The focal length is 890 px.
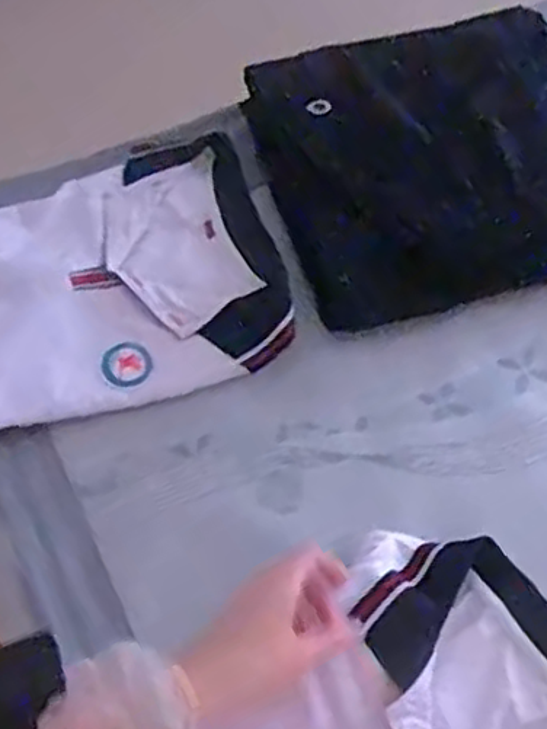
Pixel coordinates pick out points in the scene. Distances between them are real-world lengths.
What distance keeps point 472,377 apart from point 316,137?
0.273m

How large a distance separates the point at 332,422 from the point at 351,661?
20.8 centimetres

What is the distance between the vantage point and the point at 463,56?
2.913 ft

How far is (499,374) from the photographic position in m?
0.784

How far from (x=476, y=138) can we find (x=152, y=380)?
385mm

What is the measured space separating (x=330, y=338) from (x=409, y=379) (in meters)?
0.077

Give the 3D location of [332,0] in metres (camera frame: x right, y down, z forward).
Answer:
(0.143, -0.874, 2.194)

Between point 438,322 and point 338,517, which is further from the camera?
point 438,322

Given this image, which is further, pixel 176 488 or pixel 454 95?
pixel 454 95

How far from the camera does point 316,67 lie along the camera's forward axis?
88.4 cm

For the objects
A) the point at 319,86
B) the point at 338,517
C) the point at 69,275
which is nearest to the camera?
the point at 338,517

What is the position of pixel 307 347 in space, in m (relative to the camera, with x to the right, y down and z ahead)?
(0.030, -0.015, 0.775)

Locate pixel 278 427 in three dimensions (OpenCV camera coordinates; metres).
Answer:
(0.004, 0.053, 0.753)

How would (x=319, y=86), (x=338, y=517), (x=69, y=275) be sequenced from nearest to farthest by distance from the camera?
(x=338, y=517), (x=69, y=275), (x=319, y=86)

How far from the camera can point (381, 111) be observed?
0.856 meters

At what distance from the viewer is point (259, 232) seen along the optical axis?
822mm

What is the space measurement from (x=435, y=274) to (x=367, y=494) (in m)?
0.221

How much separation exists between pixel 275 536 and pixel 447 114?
1.438 ft

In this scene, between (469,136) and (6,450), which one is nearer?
(6,450)

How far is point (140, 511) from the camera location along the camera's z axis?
722mm

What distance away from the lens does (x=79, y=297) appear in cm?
78.6

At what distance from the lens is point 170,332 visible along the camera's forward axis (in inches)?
30.78

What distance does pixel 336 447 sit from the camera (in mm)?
744
